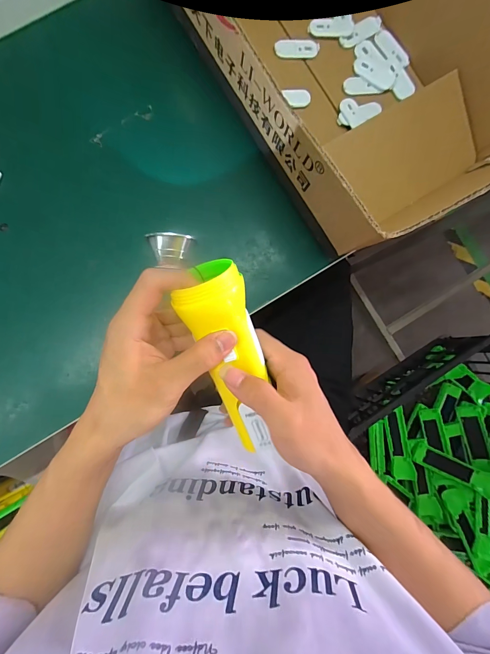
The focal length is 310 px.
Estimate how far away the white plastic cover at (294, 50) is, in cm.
33.8
